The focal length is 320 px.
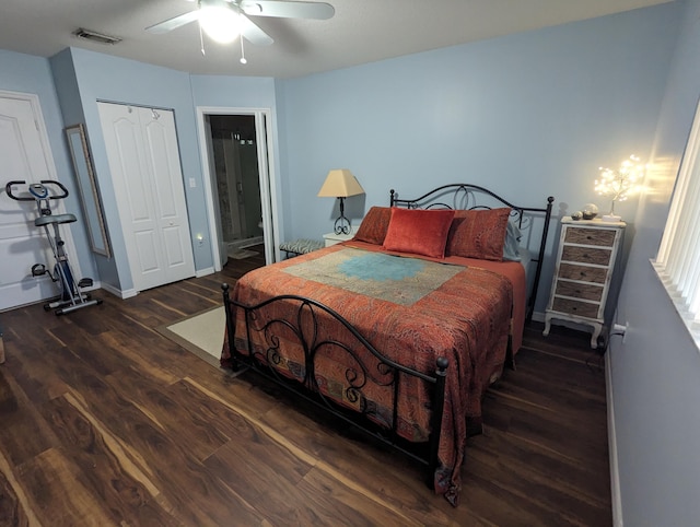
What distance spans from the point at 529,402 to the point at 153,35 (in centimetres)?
404

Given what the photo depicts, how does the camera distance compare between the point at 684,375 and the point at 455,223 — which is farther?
the point at 455,223

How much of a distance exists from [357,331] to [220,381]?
1.28m

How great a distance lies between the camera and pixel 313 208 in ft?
14.7

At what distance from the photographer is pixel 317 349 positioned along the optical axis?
1.81 metres

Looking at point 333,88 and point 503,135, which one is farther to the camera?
point 333,88

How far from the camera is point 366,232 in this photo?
3.24 metres

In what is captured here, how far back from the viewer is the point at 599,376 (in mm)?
2264

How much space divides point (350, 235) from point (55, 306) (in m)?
3.24

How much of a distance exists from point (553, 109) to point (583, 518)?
9.11ft

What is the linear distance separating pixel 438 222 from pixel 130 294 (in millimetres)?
3490

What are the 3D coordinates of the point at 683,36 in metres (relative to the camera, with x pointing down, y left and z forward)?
(-1.42, -2.09, 2.02)

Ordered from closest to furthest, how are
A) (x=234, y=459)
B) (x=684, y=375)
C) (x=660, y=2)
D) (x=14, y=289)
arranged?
(x=684, y=375) → (x=234, y=459) → (x=660, y=2) → (x=14, y=289)

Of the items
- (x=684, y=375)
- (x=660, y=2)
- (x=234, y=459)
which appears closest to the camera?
(x=684, y=375)

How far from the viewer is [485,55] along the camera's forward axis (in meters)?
2.87

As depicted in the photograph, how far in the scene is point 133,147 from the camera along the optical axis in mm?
3590

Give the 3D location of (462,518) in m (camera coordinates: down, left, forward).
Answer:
(1.09, -0.48, 1.37)

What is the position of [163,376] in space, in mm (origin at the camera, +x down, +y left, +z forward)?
(816, 1344, 2324)

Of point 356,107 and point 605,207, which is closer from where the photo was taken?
point 605,207

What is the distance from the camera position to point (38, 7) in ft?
7.28

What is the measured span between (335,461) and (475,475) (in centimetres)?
69

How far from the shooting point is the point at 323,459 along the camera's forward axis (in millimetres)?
1668

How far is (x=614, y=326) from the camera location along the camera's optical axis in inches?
91.1
